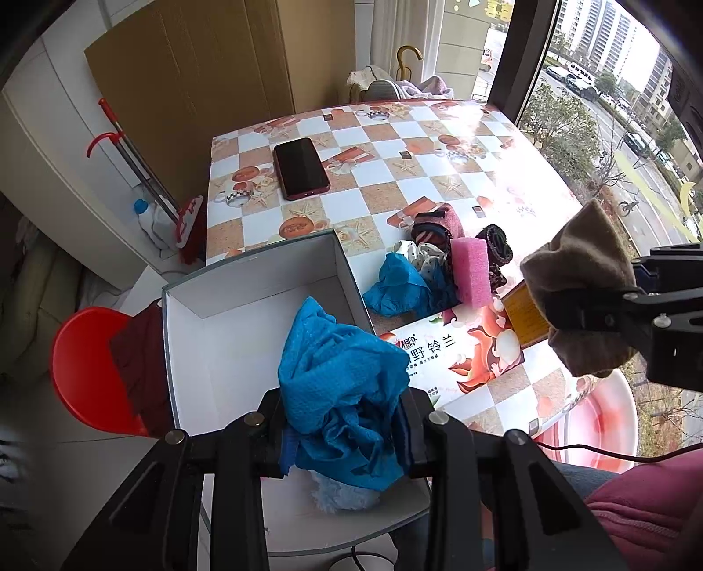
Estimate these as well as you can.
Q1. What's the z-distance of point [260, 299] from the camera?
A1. 348 mm from the camera.

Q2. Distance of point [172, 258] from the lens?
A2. Looks like 1040 mm.

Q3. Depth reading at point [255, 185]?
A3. That's 434 mm.

